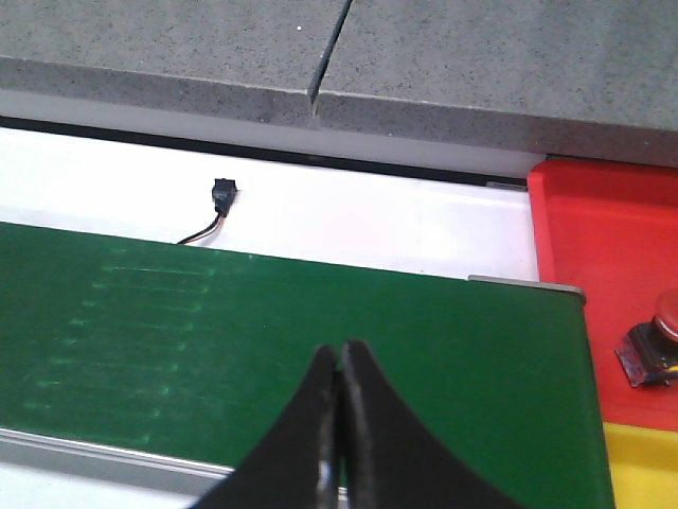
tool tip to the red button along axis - 8 inches
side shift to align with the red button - right 8 inches
